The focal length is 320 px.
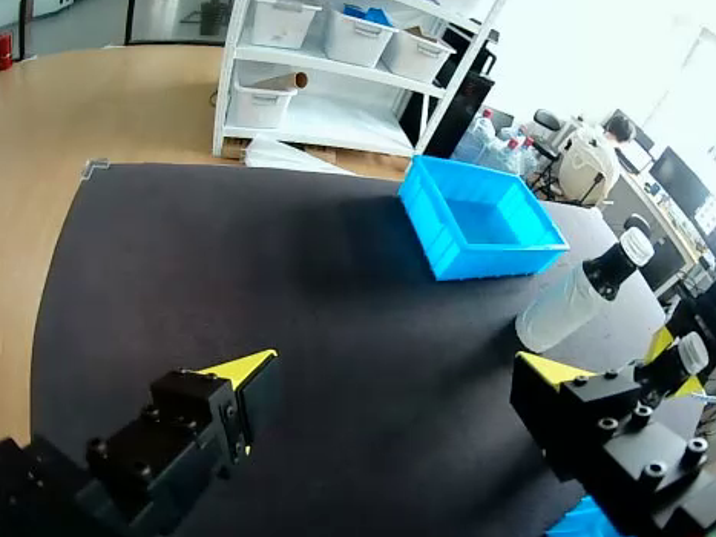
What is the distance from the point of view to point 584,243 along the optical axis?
0.62 meters

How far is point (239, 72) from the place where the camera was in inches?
55.79

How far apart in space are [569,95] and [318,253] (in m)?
2.72

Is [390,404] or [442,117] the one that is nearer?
[390,404]

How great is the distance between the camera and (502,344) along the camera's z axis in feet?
1.19

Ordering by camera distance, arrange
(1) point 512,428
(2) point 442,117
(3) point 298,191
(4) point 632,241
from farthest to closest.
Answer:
(2) point 442,117, (3) point 298,191, (1) point 512,428, (4) point 632,241

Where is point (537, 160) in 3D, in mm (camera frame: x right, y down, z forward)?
(1267, -756, 1946)

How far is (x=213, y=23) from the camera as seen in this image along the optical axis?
2.09 metres

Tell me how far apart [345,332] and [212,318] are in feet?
0.42

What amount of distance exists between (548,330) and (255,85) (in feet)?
5.52

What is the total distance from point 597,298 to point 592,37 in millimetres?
2618

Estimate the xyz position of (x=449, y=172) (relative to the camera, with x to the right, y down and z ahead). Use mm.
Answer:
(138, -144, 458)

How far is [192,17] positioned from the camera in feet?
6.54

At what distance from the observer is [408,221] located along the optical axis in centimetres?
44.4

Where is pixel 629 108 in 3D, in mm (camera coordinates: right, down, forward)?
(2541, -1474, 1952)

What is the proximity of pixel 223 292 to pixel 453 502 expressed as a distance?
0.953ft

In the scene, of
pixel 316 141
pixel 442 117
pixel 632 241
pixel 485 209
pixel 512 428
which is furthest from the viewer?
pixel 442 117

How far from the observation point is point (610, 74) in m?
1.72

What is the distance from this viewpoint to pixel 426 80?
4.516 ft

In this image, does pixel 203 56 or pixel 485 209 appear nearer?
pixel 485 209

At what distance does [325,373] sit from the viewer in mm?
280

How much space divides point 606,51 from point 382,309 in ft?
9.45

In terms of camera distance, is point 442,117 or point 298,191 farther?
point 442,117
